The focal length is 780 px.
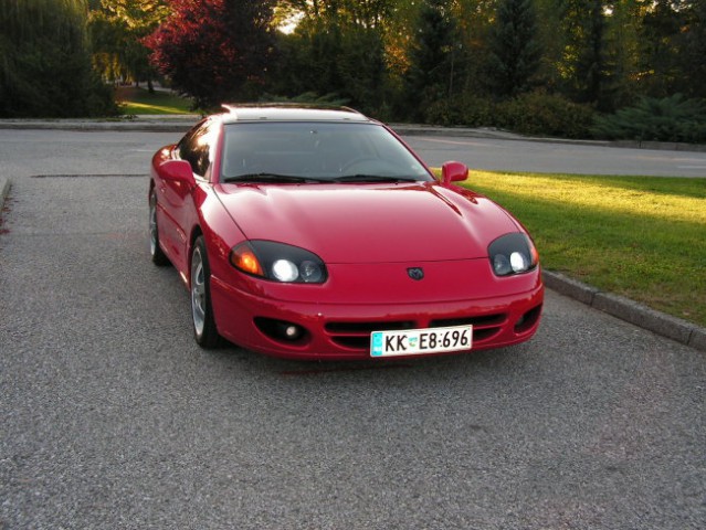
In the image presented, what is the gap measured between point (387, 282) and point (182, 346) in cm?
143

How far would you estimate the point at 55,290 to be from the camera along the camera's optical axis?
580 centimetres

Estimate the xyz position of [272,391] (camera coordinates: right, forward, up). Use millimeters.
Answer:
(-410, 3963, -643)

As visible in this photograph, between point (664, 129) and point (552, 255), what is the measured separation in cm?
2008

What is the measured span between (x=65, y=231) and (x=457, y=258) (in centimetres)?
526

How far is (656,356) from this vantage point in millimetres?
4707

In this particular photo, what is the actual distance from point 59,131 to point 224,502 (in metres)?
19.9

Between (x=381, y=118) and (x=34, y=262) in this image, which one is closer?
(x=34, y=262)

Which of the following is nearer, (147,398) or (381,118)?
(147,398)

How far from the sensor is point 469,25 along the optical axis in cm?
3544

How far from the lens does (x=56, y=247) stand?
7.28 meters

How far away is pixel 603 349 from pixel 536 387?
0.88 m

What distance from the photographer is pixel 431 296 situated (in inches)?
155

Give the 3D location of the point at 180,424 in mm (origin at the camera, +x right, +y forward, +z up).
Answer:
(-782, 3535, -724)

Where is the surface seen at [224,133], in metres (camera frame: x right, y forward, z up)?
(-0.89, 5.43, 0.92)

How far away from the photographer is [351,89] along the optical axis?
2972 centimetres

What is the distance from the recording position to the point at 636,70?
36.5 meters

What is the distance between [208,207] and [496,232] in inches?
66.9

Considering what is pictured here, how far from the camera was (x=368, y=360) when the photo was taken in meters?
4.44

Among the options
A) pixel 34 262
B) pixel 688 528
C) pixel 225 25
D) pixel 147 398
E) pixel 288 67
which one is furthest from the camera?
pixel 288 67

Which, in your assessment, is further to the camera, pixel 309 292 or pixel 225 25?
pixel 225 25

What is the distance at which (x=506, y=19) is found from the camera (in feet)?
96.7

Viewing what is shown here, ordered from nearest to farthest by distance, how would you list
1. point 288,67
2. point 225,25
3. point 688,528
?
point 688,528 → point 225,25 → point 288,67
